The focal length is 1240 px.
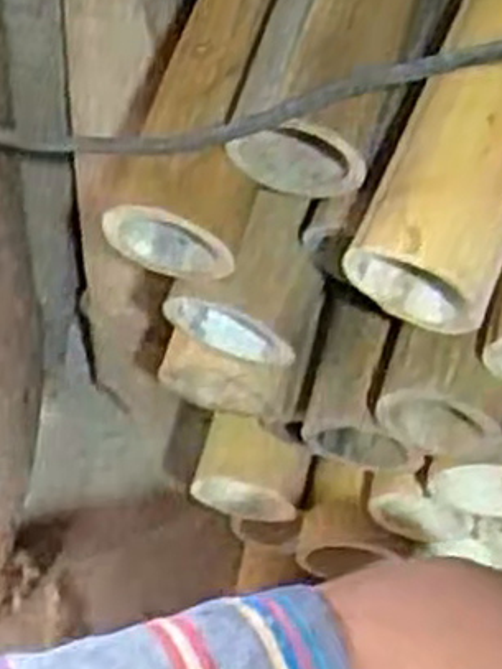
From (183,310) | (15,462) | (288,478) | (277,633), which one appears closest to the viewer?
(277,633)

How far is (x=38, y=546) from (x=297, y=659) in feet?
1.769

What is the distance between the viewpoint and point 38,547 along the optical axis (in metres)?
0.948

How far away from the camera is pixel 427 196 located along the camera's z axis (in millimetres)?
526

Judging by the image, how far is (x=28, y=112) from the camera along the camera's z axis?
0.845 metres

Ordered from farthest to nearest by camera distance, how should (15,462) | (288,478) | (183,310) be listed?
(15,462), (288,478), (183,310)

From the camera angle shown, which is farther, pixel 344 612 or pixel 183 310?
pixel 183 310

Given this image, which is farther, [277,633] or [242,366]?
[242,366]

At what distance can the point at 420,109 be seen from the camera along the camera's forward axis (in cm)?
56.2

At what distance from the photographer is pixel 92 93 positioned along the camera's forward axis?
0.823 metres

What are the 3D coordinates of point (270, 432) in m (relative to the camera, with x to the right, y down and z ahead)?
(0.013, 0.060, 0.768)

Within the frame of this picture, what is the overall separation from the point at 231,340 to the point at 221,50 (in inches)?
6.25

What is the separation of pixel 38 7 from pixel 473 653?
51.6 centimetres

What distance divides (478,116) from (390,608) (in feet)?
0.734

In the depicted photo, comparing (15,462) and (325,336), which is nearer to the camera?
(325,336)

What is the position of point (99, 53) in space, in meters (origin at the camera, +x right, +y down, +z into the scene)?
(-0.097, -0.180, 0.801)

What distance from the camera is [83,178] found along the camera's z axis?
2.774 ft

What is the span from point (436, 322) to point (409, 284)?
0.023 metres

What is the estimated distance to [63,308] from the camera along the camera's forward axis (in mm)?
940

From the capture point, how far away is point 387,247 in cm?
53.1

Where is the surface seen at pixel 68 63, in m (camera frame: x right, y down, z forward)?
(-0.118, -0.176, 0.814)

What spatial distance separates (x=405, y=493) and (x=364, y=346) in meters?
0.103

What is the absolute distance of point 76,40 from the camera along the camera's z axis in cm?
80.1
